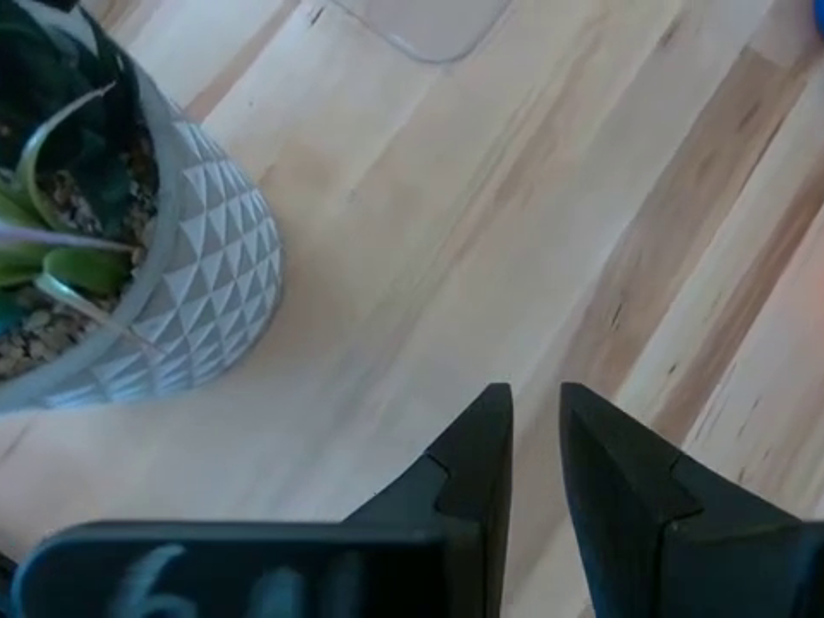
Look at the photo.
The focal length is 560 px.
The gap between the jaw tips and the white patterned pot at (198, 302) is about 145 millimeters.
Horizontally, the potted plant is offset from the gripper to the left.
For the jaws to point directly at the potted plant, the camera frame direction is up.
